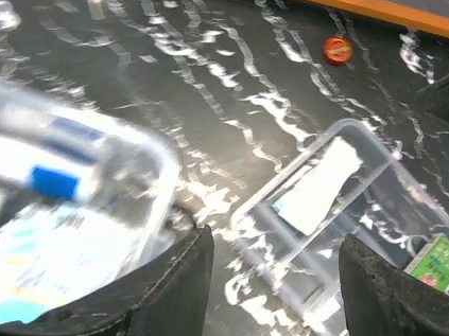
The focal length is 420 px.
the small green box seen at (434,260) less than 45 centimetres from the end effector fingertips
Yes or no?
yes

